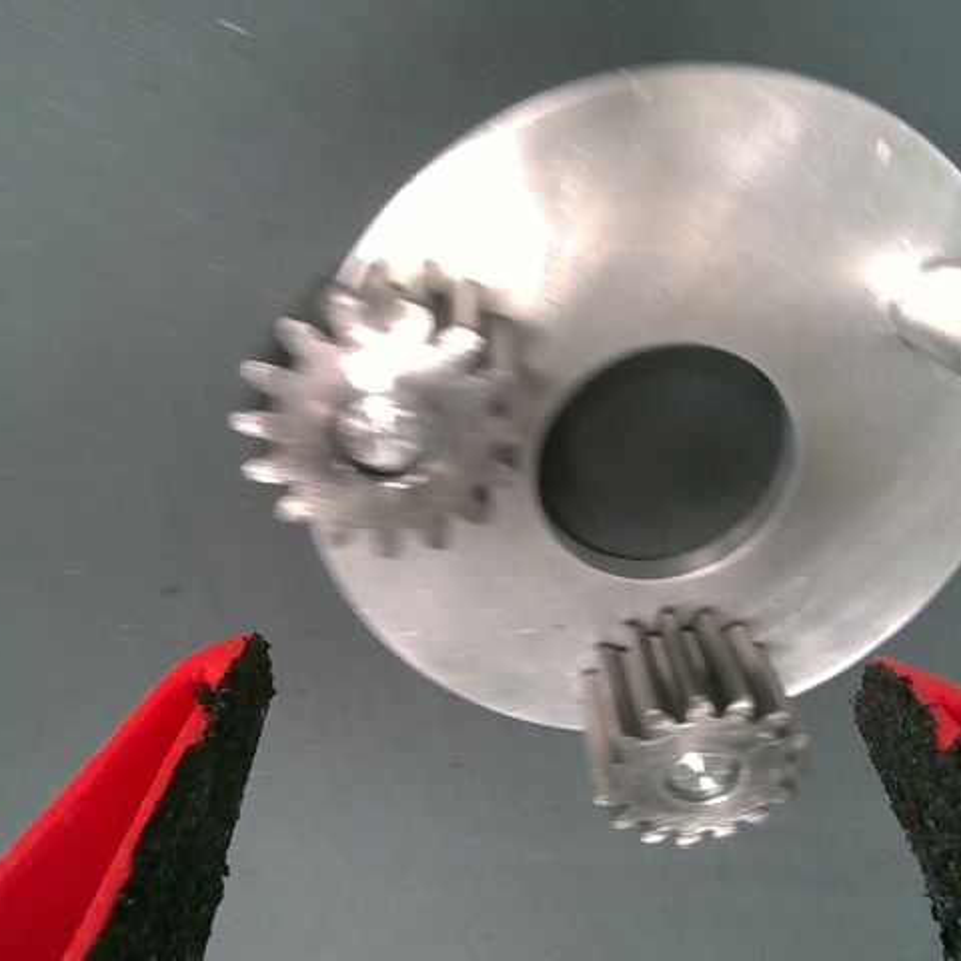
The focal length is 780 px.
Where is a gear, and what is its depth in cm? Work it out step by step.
Pixel: (695, 739)
Endpoints: (632, 634), (734, 831)
Size in the image = √((734 − 632)² + (831 − 634)²) = 222 px
True size ≈ 4.3 cm
Distance = focal length × true size ÷ size in the image = 780 × 4.3 ÷ 222 = 15.1 cm
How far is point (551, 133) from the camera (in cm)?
11.8
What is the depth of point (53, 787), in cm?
18.9
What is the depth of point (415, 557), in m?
0.15
